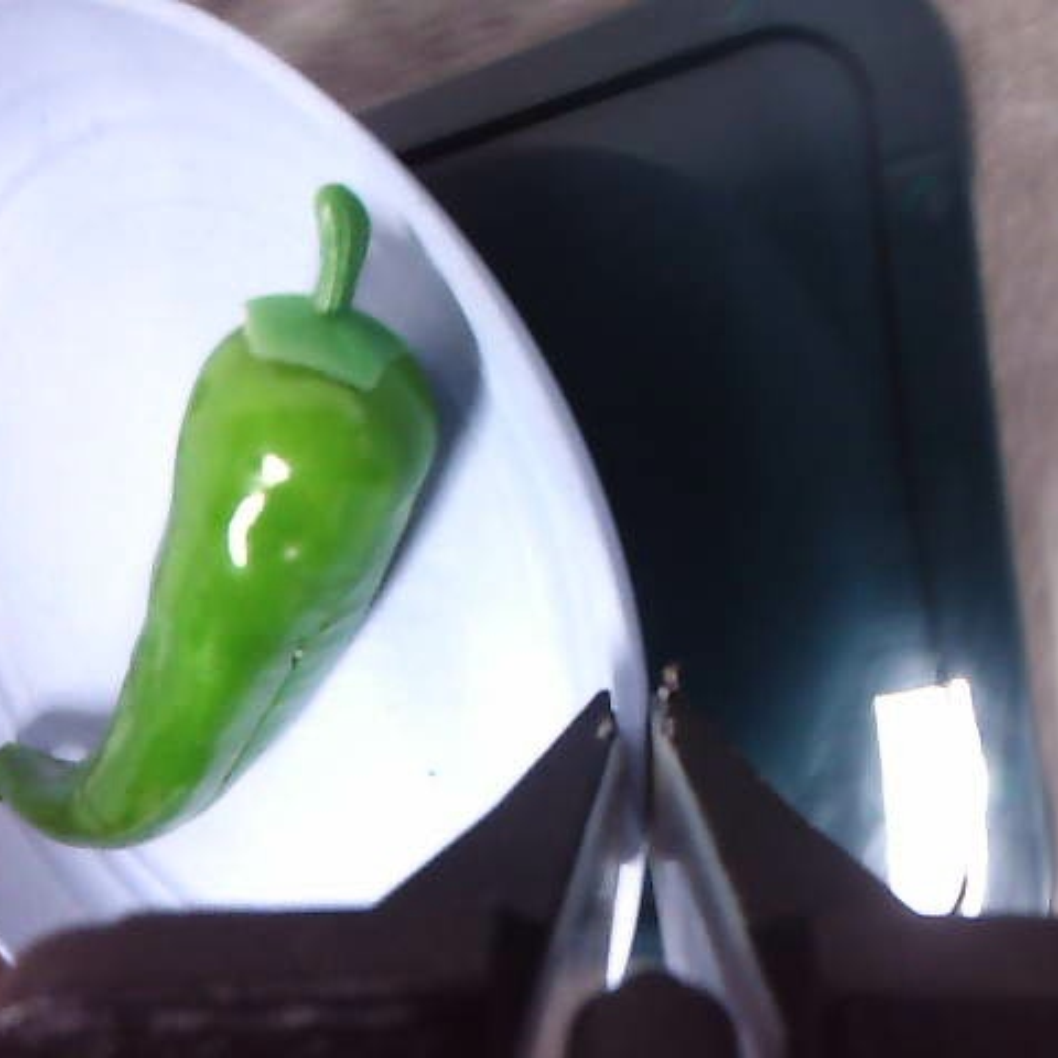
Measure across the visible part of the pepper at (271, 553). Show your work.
Actual span ≈ 3.4 cm
Endpoints: (172, 497), (370, 608)
Span in pixels = sqrt((370 - 172)^2 + (608 - 497)^2) = 227 px
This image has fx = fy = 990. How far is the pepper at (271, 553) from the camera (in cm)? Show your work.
Depth = focal length * actual span / span in pixels = 990 * 3.4 / 227 = 14.8 cm
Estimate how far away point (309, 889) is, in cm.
18.8
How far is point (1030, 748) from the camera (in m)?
0.152
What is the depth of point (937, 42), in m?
0.141
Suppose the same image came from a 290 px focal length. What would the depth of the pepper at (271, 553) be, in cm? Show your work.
Depth = focal length * actual span / span in pixels = 290 * 3.4 / 227 = 4.3 cm
